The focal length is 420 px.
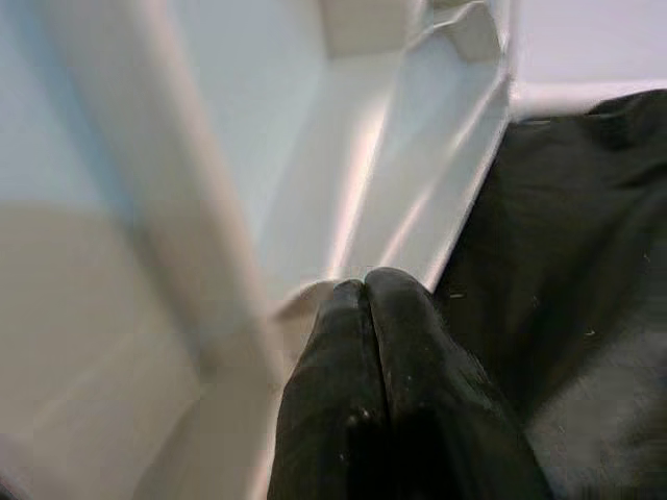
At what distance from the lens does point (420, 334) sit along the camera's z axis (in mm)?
66

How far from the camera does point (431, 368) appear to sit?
61 mm

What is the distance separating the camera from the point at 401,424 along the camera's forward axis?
0.06m

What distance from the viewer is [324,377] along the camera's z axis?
0.06 metres

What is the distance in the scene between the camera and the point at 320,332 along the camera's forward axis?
74 mm

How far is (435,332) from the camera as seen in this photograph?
0.07 metres

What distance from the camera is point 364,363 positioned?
0.209 ft

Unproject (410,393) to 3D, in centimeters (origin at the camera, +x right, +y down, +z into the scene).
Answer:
(1.1, 2.1, 5.9)

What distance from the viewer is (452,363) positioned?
0.06 meters

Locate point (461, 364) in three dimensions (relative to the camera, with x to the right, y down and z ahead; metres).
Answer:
(0.019, 0.018, 0.062)

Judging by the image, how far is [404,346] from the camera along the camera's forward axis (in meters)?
0.06
